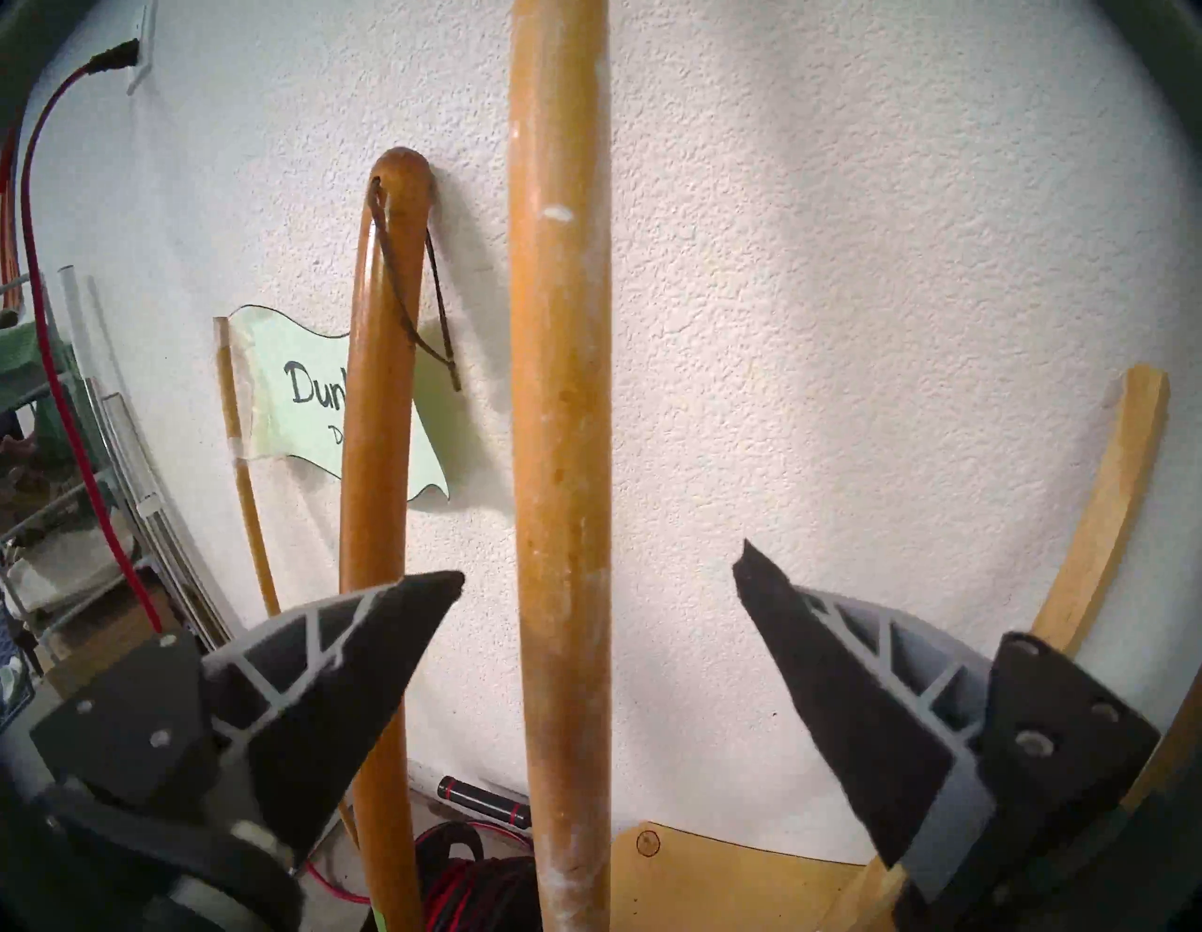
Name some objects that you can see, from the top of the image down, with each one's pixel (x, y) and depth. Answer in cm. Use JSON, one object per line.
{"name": "wooden pole", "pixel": [559, 182], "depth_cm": 9.4}
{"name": "wooden pole", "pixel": [381, 365], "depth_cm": 20.5}
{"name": "pale green paper flag", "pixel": [296, 374], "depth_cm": 33.4}
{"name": "thin wooden stick", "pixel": [244, 486], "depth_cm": 37.5}
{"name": "wooden board", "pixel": [664, 878], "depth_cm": 39.2}

